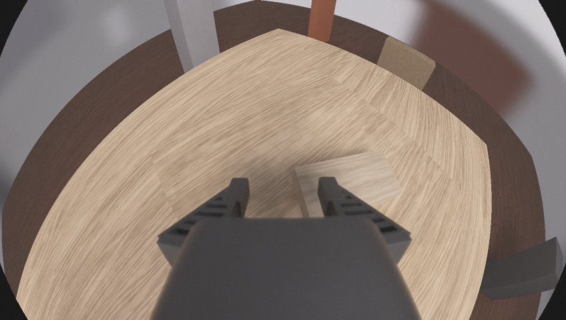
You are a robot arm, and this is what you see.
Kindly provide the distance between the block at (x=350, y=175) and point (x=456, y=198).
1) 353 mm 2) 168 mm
2) 168 mm
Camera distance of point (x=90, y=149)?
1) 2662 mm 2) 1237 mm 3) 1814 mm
2) 1237 mm
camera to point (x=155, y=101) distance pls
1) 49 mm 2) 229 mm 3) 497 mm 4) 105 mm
2) 229 mm
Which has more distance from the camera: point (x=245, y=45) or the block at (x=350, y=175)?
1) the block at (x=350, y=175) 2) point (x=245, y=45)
2) point (x=245, y=45)
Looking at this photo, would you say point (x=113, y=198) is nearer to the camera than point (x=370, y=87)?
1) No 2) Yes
2) Yes
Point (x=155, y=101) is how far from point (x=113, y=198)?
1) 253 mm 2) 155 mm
2) 155 mm
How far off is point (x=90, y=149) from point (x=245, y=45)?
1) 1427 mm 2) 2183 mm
2) 2183 mm
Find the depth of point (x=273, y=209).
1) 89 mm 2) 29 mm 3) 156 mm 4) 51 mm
3) 156 mm
